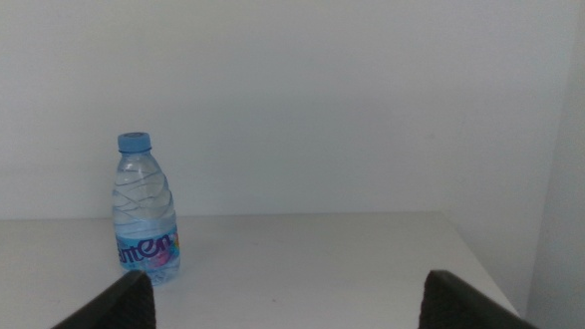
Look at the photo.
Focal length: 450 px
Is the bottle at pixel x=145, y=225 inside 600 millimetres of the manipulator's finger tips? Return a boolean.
True

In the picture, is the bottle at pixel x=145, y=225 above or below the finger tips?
Above

